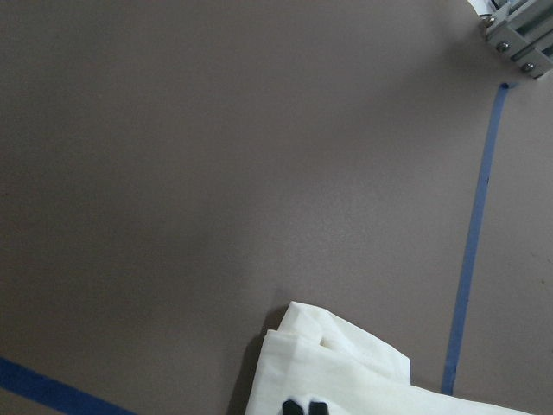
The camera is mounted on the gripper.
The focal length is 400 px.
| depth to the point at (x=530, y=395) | 26.9 centimetres |
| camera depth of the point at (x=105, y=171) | 20.5 centimetres |
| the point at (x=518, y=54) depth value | 35.7 centimetres |
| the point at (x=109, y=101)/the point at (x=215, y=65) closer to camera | the point at (x=109, y=101) |
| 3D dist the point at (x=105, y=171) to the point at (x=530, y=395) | 30.3 centimetres |
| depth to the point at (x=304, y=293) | 22.6 centimetres |
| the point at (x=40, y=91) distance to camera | 20.4 centimetres |
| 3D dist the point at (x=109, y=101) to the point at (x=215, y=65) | 6.9 centimetres |
